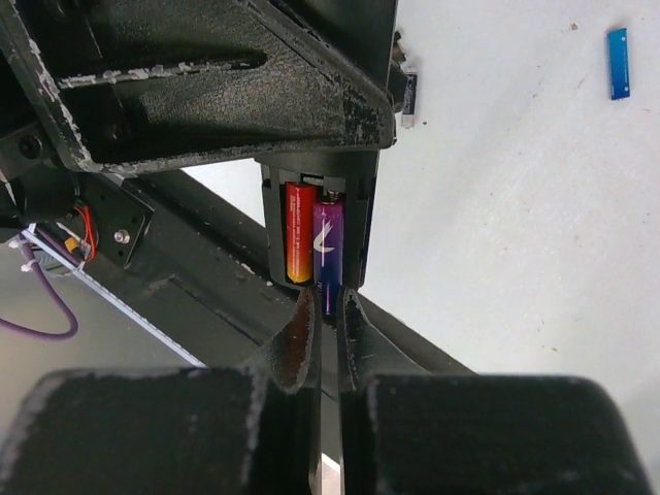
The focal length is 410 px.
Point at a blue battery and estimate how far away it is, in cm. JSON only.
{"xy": [617, 62], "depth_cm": 26.1}
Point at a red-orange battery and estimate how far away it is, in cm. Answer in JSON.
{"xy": [299, 232], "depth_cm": 13.8}
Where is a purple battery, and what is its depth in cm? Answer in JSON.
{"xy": [328, 253], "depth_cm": 13.6}
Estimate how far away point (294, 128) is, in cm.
10.5
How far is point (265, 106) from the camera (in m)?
0.103
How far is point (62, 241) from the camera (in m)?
0.428
